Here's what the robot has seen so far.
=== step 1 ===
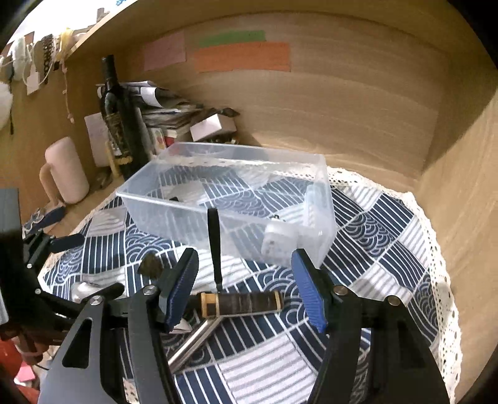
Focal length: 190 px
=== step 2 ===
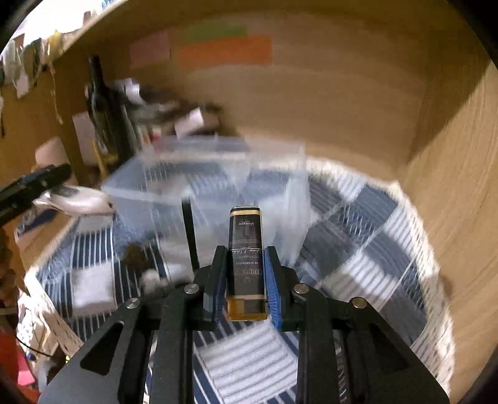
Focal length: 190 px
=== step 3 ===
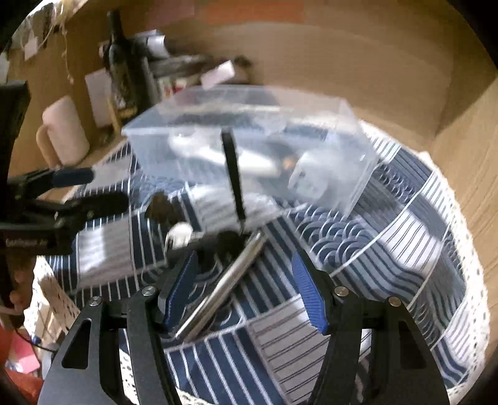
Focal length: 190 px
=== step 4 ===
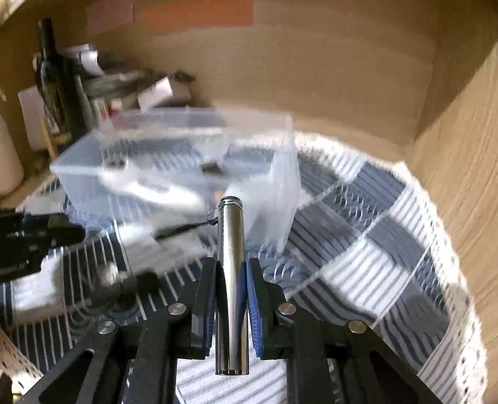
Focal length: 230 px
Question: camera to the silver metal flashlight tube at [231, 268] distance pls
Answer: I'd estimate 11.1cm.

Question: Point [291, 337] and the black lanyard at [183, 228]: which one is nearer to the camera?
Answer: Point [291, 337] is nearer.

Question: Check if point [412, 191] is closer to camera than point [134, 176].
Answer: no

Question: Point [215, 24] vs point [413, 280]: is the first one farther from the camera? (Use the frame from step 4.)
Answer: yes

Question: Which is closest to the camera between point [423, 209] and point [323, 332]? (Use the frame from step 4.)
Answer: Point [323, 332] is nearer.

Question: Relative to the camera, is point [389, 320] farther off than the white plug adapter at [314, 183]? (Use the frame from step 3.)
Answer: no

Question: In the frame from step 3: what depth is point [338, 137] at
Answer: 24.2cm.

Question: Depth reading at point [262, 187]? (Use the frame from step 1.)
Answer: That's 33.0cm.

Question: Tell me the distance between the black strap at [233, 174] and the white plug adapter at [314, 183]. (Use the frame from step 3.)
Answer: roughly 7.5cm

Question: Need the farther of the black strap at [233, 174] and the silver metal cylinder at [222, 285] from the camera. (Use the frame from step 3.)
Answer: It's the black strap.

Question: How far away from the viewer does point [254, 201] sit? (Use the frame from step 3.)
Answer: 19.4cm, roughly.

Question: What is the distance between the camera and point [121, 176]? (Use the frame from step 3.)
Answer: Its depth is about 23.4cm.

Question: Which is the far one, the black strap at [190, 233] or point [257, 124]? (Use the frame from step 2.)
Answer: That's point [257, 124].

